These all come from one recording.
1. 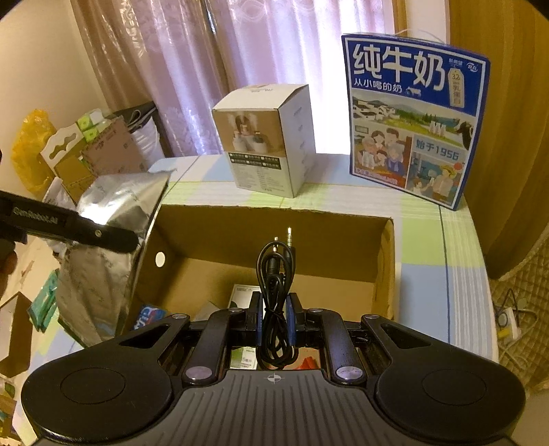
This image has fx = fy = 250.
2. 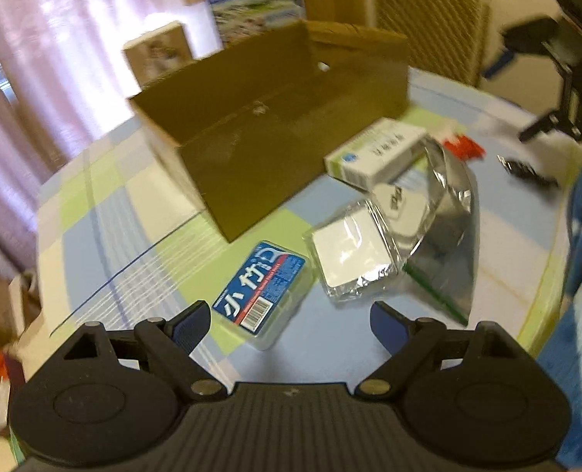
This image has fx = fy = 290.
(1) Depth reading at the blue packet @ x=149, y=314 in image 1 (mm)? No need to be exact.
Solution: 325 mm
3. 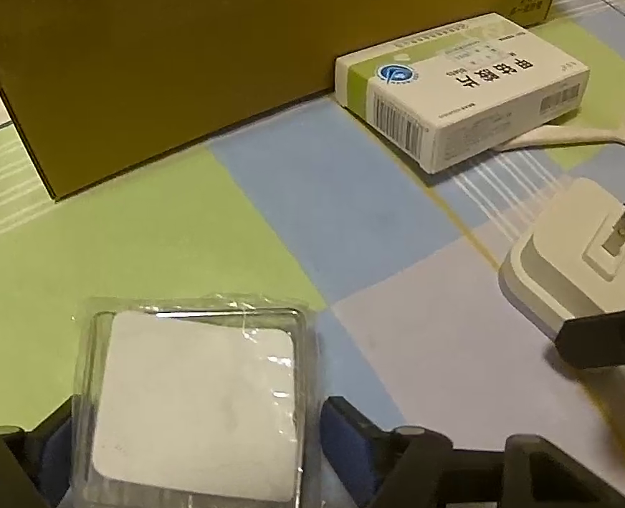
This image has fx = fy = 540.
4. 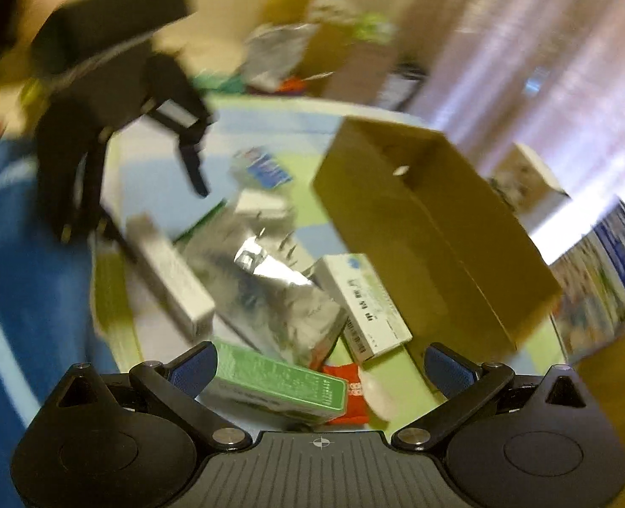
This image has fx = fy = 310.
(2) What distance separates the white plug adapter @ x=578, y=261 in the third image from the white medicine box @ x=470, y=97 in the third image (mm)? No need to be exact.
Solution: 87 mm
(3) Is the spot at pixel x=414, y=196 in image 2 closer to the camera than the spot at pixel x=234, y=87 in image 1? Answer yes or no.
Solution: Yes
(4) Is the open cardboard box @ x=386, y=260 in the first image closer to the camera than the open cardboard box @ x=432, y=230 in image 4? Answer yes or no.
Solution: Yes
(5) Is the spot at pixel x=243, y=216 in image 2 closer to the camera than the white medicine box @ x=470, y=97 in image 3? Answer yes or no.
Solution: No
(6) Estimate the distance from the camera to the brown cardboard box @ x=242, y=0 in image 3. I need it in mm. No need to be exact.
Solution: 185 mm
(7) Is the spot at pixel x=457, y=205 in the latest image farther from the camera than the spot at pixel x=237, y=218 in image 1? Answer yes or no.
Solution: Yes
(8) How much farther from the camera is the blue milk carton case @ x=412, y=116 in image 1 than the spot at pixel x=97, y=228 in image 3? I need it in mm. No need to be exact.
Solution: 110 mm
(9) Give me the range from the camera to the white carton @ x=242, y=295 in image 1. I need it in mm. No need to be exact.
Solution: 357 mm
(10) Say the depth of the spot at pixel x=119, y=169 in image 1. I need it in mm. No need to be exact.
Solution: 1111 mm
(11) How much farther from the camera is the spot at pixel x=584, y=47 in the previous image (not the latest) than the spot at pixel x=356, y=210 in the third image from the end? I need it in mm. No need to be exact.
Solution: 84 mm
